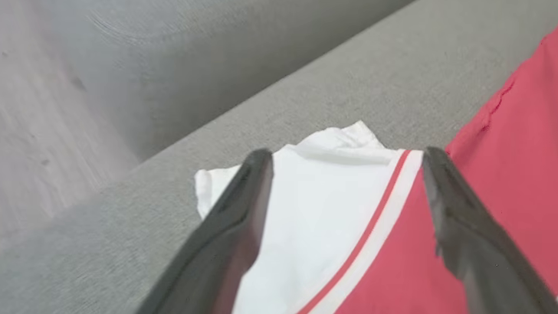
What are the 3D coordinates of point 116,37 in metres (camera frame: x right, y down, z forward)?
(-0.165, -0.124, 0.407)

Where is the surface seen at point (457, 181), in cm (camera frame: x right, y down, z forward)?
(4.3, 0.6, 8.6)

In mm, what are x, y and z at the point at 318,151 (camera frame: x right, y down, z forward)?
(26, -4, 241)

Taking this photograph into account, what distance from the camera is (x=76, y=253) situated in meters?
0.239

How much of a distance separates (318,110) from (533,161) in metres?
0.153

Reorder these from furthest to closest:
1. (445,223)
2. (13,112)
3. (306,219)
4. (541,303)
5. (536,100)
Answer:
(13,112), (536,100), (306,219), (445,223), (541,303)

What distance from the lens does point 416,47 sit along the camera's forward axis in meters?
0.308

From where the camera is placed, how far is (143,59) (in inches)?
15.86

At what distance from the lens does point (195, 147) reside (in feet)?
0.915

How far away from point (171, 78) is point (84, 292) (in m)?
0.246

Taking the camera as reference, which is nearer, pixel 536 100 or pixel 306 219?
pixel 306 219

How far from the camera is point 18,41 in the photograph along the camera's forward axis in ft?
2.974

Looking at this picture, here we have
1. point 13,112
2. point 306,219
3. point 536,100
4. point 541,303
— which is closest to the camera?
point 541,303

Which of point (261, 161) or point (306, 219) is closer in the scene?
point (261, 161)

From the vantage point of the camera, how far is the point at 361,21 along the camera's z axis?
491 mm

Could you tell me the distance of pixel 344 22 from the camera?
0.476 meters

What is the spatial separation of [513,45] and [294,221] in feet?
0.814

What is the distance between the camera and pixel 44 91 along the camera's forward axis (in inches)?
32.02

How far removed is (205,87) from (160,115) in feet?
0.189

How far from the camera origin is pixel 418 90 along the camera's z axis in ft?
0.896

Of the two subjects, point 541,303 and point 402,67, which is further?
point 402,67

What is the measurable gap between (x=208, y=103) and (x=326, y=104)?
0.198m

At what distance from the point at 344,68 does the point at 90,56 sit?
0.298 meters
